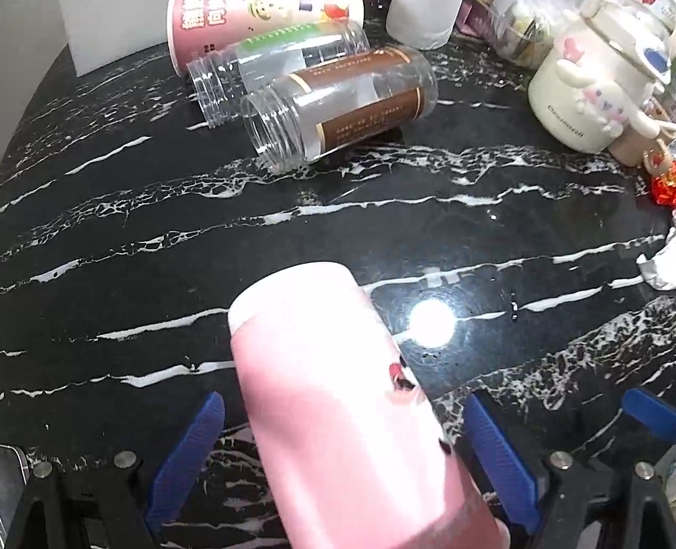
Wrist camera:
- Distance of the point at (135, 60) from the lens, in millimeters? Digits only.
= 267
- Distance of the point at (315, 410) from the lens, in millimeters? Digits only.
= 100
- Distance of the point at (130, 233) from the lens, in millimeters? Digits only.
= 191
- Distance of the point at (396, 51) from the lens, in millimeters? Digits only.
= 180
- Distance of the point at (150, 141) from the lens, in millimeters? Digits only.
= 219
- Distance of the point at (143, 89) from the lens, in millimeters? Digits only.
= 245
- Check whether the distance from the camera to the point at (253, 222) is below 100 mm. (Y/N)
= N
